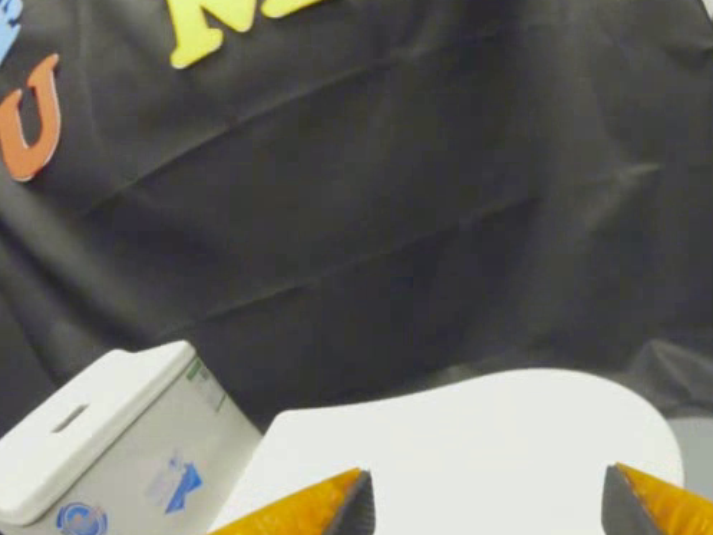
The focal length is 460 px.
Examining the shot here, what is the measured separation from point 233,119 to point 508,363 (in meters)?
0.880

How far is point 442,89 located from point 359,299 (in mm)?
535

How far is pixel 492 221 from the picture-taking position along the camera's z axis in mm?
916

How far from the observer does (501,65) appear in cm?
79.2

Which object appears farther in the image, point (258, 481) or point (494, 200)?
point (494, 200)

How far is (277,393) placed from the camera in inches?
45.83

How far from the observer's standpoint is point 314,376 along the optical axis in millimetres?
1124

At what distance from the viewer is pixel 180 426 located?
0.488m

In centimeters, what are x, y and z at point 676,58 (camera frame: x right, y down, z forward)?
(54.8, -47.3, 62.1)

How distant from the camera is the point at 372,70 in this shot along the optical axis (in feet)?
2.727

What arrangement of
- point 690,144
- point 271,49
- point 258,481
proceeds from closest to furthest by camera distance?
1. point 258,481
2. point 690,144
3. point 271,49

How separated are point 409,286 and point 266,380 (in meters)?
0.483

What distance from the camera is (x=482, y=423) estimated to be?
0.407m

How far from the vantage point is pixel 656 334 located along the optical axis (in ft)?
2.802

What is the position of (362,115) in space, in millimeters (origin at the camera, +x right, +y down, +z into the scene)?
(-5, -341, 871)

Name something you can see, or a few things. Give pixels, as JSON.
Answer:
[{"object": "white tank", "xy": [101, 461]}]

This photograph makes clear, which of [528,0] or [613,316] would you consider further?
[613,316]

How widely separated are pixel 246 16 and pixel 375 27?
11.04 inches
